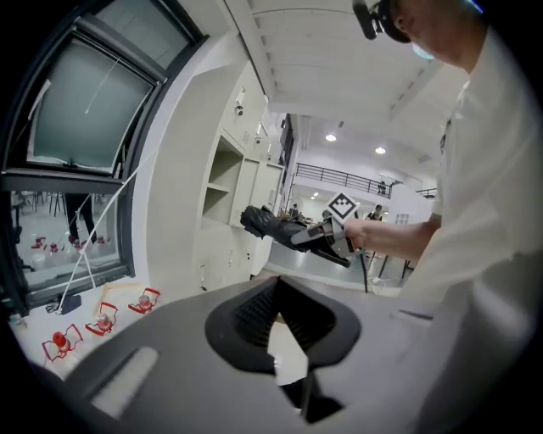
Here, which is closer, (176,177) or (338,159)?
(176,177)

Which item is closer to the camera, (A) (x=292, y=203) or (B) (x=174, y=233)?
(B) (x=174, y=233)

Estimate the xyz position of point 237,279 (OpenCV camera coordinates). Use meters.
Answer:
(-0.306, 0.542, 1.002)

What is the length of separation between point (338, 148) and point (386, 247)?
7.44m

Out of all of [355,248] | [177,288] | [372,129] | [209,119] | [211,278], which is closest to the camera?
[355,248]

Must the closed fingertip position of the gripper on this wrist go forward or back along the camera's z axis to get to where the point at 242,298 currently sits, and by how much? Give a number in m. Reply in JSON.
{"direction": "back", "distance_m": 0.041}

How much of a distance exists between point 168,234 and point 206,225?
7.49 inches

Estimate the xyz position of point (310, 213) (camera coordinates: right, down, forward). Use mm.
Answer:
(1971, -139, 6499)

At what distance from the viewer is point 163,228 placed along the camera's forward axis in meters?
0.51

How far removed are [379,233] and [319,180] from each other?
23.204 ft

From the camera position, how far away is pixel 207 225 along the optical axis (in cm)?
62.1

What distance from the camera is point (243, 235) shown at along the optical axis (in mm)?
963

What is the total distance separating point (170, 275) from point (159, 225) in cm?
26.2

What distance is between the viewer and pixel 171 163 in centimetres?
49.1

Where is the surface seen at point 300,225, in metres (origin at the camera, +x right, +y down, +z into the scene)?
(0.080, 0.027, 0.366)

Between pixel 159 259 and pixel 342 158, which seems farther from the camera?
pixel 342 158

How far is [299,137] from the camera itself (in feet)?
19.85

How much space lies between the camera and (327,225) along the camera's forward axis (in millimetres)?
304

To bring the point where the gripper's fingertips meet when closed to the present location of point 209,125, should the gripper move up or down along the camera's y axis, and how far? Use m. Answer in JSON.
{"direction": "up", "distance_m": 0.441}

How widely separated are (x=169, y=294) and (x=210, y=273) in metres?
0.28

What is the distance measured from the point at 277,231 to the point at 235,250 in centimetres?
61.4

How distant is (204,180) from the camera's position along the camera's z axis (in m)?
0.46

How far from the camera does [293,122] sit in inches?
191.82

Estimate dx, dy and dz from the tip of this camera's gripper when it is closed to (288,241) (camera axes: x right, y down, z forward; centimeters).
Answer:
(3.6, 1.7, 23.8)

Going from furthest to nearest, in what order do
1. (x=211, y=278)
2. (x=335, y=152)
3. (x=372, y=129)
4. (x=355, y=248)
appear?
(x=335, y=152)
(x=372, y=129)
(x=211, y=278)
(x=355, y=248)

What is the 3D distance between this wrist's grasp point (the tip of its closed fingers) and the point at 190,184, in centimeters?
52.7

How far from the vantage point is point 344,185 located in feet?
21.25
